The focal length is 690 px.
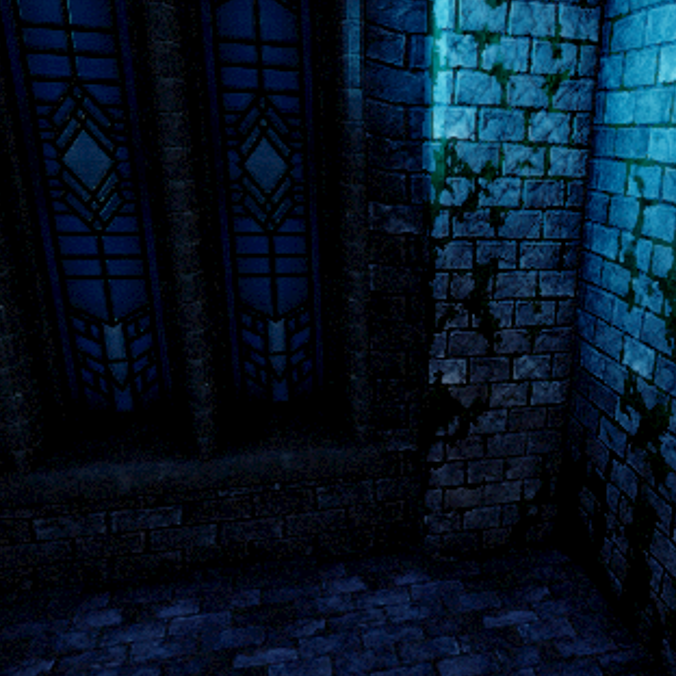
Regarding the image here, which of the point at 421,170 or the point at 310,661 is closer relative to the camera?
the point at 310,661

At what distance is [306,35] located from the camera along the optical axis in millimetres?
4450

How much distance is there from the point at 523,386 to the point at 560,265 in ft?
2.74

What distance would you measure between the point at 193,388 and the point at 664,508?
2871mm

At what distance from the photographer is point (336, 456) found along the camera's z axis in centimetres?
467

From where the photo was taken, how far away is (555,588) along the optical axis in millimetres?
4410

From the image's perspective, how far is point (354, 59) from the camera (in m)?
4.05

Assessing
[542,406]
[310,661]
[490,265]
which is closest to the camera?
[310,661]

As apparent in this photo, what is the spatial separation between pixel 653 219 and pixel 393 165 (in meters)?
1.59

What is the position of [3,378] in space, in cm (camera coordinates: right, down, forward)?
(-182, 26, 435)

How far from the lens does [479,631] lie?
13.3 ft

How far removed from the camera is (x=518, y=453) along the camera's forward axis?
4637mm

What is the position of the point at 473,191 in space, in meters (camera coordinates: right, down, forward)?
(0.83, -0.85, 4.13)

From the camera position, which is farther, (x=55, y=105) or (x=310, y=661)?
(x=55, y=105)

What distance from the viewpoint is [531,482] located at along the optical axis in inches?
185

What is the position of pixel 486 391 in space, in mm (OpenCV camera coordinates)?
(1000, 359, 4483)

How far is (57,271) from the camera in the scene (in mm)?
4691

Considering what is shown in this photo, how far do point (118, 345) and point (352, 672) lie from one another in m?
2.54

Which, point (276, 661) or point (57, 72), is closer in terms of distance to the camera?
point (276, 661)

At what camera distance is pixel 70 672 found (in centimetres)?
406

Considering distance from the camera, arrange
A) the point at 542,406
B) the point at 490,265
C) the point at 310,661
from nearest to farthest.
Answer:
the point at 310,661 → the point at 490,265 → the point at 542,406

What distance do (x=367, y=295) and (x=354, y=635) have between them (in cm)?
210

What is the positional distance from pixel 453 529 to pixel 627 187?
8.37 feet
